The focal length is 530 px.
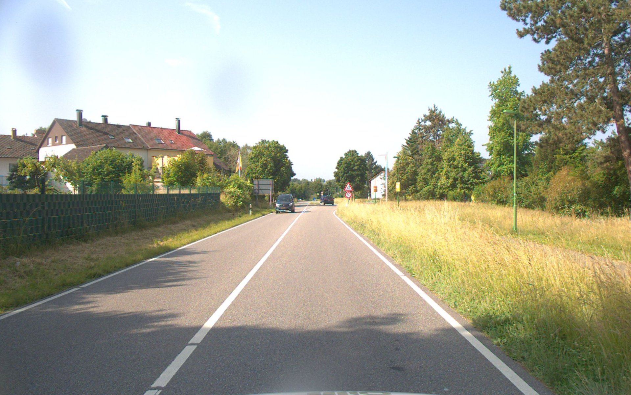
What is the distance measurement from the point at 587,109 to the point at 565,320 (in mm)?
22277

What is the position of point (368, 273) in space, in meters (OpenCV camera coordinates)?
(0.99, 1.55, 10.98)

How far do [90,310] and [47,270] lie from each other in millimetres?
4486

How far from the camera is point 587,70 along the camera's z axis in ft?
81.8

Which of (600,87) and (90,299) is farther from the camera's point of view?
(600,87)

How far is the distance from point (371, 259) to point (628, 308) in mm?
9339

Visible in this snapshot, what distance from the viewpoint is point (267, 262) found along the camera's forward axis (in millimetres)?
12643

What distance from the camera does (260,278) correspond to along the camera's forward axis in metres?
10.1

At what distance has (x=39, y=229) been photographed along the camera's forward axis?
1417 cm

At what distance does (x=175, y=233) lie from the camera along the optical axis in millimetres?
22585

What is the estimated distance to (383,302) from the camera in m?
7.88

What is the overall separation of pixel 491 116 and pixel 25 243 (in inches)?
2741

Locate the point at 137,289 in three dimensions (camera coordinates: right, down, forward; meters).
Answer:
(-3.21, 1.59, 9.29)

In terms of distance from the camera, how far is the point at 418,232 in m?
13.3

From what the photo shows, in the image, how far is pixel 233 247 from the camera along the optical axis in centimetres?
1687

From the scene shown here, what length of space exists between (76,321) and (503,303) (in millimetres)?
5593

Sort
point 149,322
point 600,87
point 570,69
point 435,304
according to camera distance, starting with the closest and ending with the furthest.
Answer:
point 149,322, point 435,304, point 600,87, point 570,69

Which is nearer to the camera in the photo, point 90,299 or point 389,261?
point 90,299

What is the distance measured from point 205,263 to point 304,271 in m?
3.00

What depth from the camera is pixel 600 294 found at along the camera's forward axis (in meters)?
5.20

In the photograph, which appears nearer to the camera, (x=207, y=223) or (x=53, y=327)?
(x=53, y=327)

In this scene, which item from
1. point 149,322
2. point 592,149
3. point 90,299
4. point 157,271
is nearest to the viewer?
point 149,322

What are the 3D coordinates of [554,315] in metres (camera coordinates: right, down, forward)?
(2.30, 1.13, 5.22)
